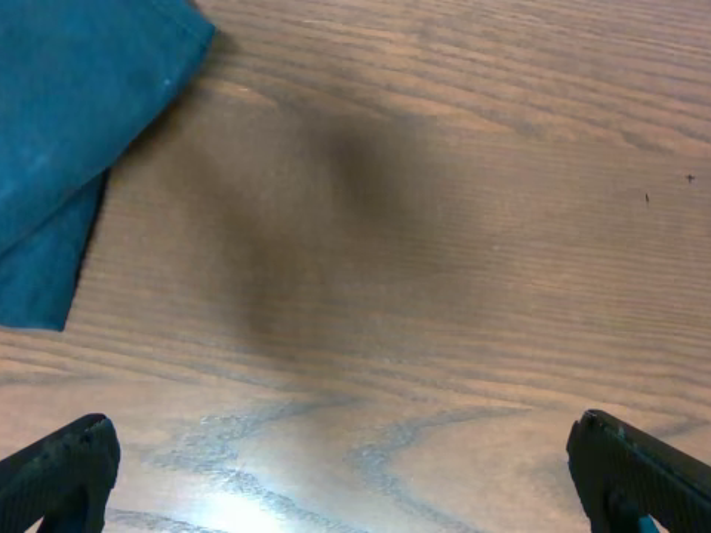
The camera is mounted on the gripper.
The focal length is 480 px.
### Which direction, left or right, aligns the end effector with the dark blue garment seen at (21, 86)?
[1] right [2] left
2

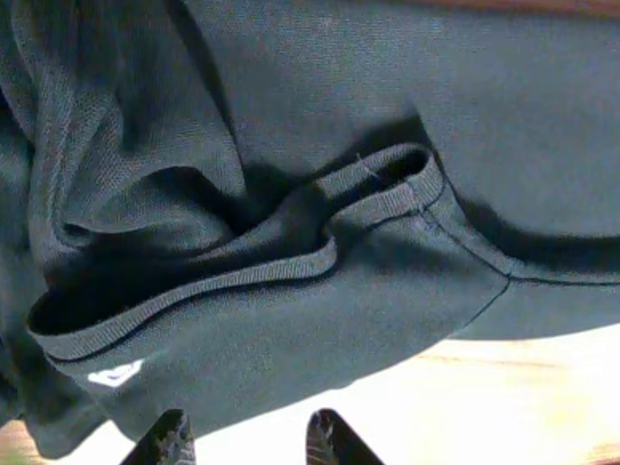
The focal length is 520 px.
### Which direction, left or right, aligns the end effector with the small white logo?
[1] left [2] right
1

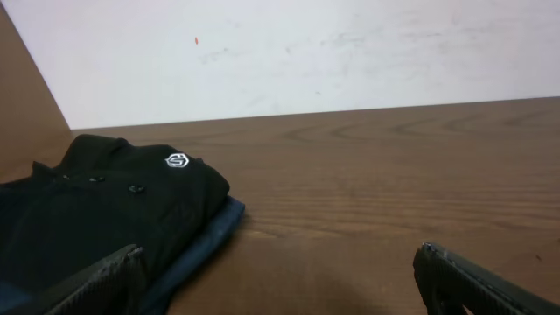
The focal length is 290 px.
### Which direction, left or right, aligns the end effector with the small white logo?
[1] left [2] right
1

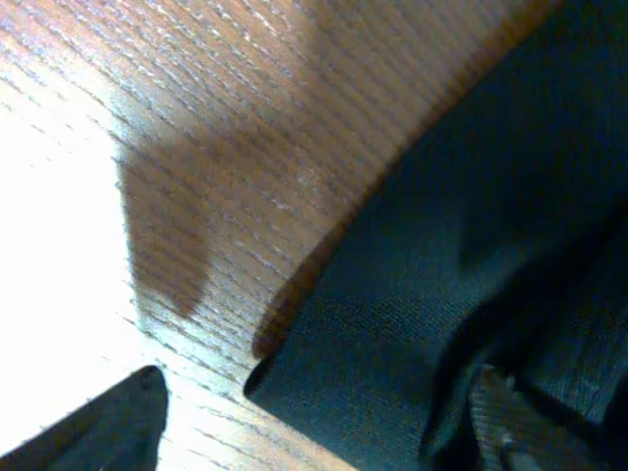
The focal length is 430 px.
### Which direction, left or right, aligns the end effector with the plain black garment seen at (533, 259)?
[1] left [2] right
2

